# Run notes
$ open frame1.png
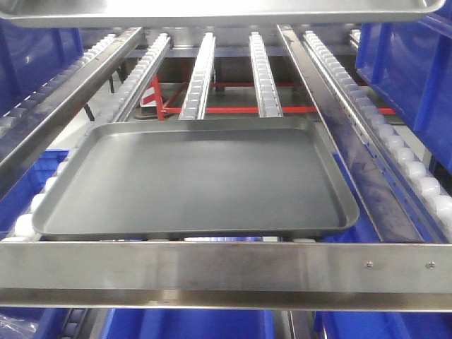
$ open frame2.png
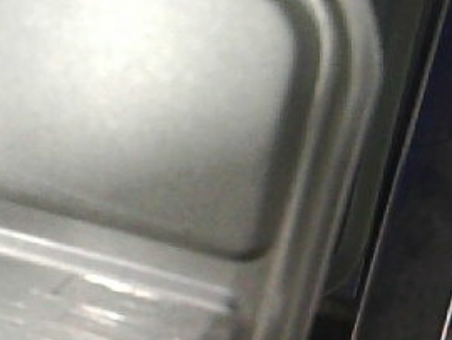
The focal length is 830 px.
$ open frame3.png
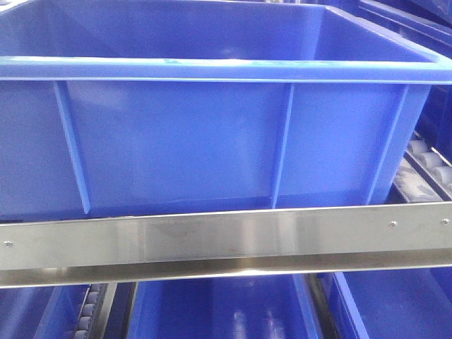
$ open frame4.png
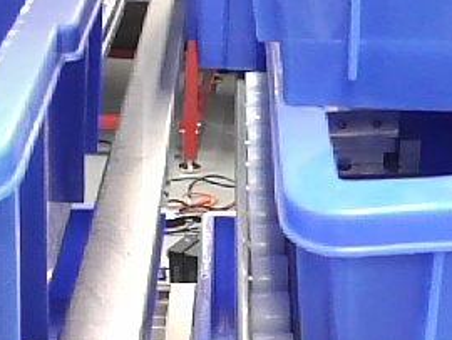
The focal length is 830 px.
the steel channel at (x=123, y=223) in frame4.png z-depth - 44.7 centimeters
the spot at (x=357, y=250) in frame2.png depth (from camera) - 32.2 centimeters
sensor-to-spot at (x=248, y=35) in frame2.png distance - 11.1 centimeters
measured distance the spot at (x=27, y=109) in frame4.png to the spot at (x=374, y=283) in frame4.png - 12.1 centimeters
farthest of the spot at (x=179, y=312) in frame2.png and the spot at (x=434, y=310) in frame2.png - The spot at (x=434, y=310) in frame2.png
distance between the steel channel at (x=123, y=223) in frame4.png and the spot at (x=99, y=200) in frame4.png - 3.6 centimeters
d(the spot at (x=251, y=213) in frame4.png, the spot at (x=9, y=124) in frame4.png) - 35.6 centimeters
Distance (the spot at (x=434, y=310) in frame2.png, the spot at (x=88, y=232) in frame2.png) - 25.3 centimeters
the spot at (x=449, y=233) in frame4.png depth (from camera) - 24.1 centimeters
